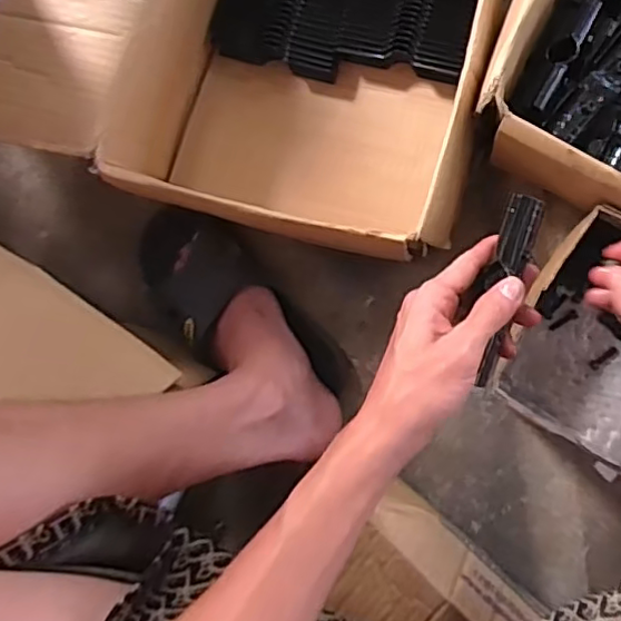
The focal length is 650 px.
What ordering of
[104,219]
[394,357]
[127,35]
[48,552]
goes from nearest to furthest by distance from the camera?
[394,357] < [48,552] < [127,35] < [104,219]

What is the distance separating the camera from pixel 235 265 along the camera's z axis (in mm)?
670

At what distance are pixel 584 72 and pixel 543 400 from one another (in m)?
0.318

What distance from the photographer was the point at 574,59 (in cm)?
53.1

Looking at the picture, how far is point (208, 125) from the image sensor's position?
68.9cm

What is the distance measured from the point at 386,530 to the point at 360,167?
336 millimetres

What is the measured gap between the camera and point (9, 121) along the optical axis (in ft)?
2.068

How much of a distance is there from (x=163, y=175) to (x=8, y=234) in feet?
0.555

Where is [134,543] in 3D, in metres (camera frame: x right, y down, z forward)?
(-0.092, 0.126, 0.468)

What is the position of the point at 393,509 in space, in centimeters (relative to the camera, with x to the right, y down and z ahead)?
(7.5, 15.0, 57.3)

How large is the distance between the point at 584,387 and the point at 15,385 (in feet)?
1.564

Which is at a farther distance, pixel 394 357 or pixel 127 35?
pixel 127 35

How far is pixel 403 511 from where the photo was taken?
576 mm

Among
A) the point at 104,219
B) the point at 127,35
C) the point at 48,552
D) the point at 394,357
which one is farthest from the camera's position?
the point at 104,219

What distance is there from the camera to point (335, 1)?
0.656m

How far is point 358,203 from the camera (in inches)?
26.77

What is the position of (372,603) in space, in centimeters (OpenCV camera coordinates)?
(5.8, 21.3, 56.8)

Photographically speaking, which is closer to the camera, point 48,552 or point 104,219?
point 48,552

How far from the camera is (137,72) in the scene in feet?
1.992

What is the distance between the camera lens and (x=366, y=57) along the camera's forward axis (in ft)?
2.151

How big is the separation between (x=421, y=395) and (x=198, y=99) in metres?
0.441

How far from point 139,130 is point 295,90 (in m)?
0.154
